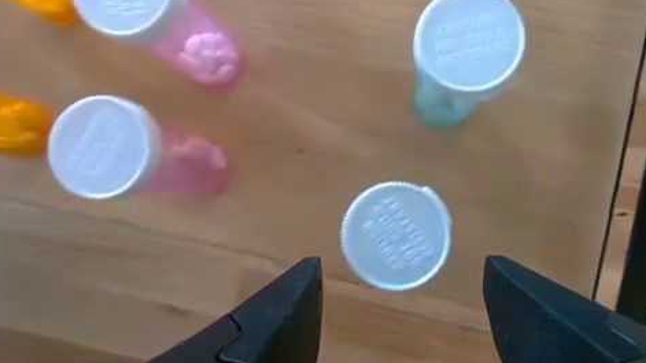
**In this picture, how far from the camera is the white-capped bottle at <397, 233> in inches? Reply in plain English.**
Along the camera's viewing axis, the white-capped bottle at <397, 233> is 3.7 inches out.

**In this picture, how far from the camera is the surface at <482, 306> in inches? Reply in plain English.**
Along the camera's viewing axis, the surface at <482, 306> is 6.3 inches out.

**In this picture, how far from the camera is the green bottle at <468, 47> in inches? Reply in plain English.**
Along the camera's viewing axis, the green bottle at <468, 47> is 4.1 inches out.

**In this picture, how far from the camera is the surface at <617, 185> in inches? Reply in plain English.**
Along the camera's viewing axis, the surface at <617, 185> is 6.1 inches out.

